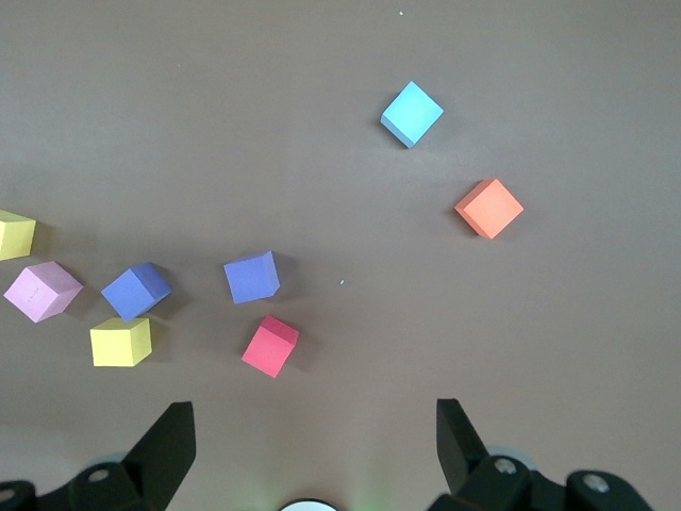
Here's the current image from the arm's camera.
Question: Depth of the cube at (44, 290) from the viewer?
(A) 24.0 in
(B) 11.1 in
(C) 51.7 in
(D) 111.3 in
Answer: (A)

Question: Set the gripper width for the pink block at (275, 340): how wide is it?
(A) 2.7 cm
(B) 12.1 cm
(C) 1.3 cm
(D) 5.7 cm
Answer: (D)

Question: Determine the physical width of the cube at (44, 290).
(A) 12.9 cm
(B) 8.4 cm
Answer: (B)

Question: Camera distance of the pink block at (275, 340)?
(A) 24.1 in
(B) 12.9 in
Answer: (A)

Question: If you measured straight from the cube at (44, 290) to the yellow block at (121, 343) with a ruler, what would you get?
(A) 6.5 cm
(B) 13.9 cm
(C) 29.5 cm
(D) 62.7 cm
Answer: (B)

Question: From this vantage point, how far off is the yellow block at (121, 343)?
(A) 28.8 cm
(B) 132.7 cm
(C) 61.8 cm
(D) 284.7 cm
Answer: (C)

